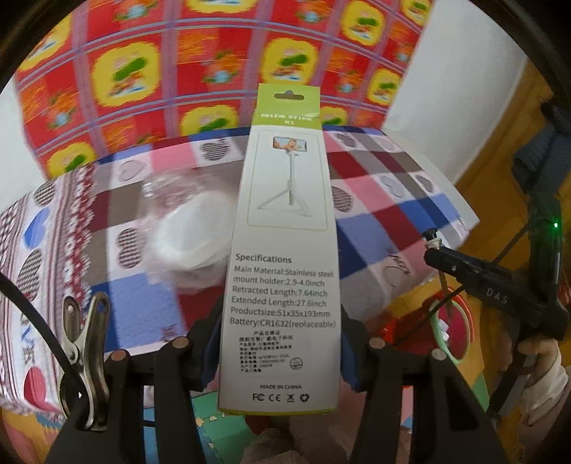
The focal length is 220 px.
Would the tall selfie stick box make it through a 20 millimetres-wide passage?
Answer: nope
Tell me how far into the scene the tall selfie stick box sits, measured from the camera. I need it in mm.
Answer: 107
